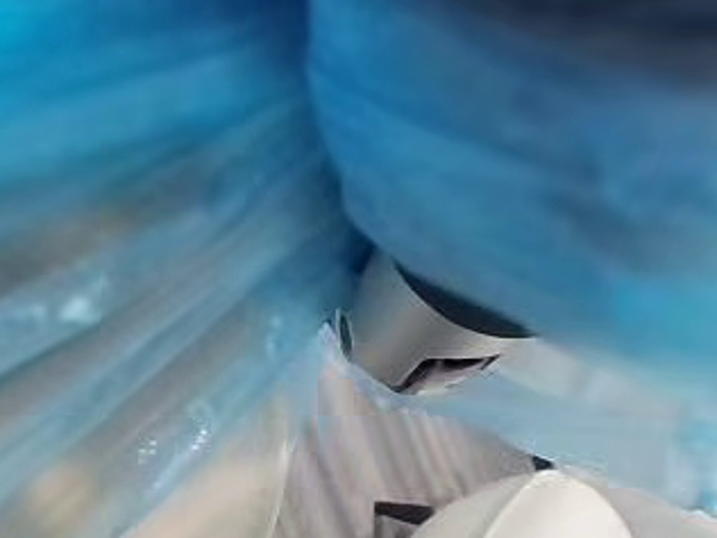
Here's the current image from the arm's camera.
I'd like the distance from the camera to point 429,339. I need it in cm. about 11.3cm
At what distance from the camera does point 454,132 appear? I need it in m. about 0.100m
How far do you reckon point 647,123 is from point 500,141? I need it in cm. about 2.1cm
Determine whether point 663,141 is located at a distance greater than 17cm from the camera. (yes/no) no
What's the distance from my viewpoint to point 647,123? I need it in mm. about 83mm
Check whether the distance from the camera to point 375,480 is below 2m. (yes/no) yes
